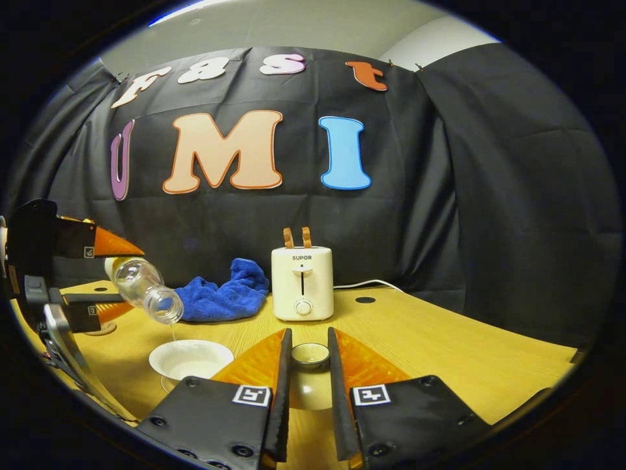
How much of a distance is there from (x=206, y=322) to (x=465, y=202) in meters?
0.878

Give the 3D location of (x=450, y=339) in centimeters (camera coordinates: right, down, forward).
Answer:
(23.0, 19.6, 25.4)

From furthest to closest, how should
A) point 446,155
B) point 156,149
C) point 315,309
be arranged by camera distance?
1. point 446,155
2. point 156,149
3. point 315,309

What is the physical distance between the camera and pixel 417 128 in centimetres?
67.4

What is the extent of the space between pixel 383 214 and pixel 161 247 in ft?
2.509

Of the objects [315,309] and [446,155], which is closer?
[315,309]

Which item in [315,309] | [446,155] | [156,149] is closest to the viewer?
[315,309]

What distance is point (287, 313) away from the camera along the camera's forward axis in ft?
1.343

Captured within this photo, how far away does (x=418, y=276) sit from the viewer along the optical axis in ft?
2.234

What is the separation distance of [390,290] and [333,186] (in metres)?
0.436

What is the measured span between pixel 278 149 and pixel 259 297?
0.516 m

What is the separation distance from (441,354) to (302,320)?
0.291m

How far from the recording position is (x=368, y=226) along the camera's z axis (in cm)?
67.0

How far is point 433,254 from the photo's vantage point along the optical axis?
0.664 metres

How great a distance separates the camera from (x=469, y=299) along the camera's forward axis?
56.8 centimetres

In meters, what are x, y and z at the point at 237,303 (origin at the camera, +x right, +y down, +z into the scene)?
(-0.185, 0.187, 0.460)

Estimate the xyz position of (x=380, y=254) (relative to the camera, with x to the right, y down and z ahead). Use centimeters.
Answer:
(23.0, 7.6, 68.3)

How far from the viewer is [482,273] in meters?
0.531

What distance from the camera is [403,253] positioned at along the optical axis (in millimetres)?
686

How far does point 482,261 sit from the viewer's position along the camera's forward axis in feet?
1.752

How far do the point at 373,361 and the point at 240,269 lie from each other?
23.57 inches

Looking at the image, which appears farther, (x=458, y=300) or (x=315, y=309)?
(x=458, y=300)
